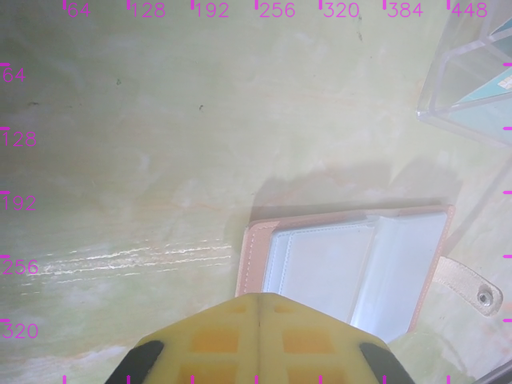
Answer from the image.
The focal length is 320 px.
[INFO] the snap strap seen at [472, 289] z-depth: 211 mm
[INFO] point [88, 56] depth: 94 mm
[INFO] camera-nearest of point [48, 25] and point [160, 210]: point [48, 25]
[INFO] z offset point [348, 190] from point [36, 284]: 58 mm
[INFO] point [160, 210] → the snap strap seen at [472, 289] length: 213 mm
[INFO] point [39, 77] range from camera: 90 mm
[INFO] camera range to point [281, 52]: 123 mm
